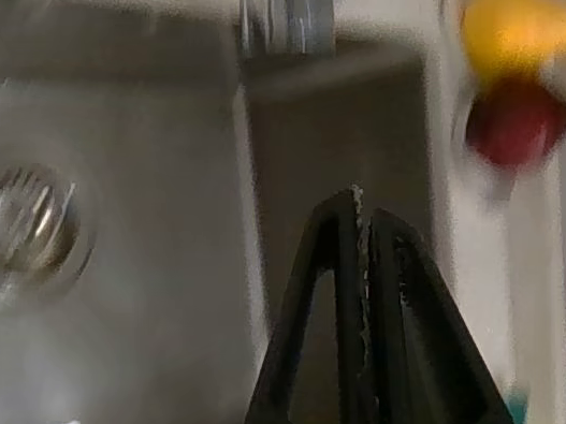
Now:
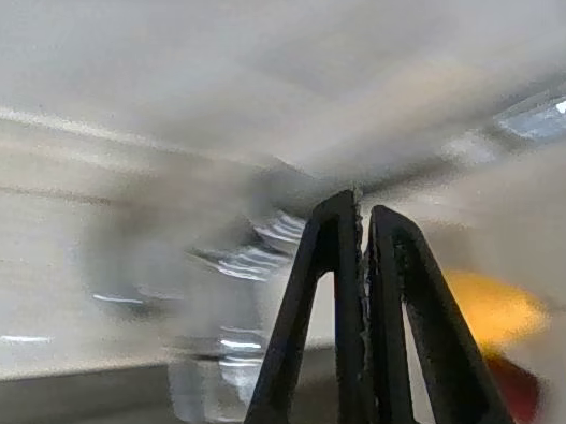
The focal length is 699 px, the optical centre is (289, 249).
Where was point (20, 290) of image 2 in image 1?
out of view
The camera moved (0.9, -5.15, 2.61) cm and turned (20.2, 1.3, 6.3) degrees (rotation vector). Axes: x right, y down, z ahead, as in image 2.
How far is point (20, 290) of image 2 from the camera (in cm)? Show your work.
Same point in image 1: out of view, so can't triangulate
Estimated depth ≈ 32.7 cm
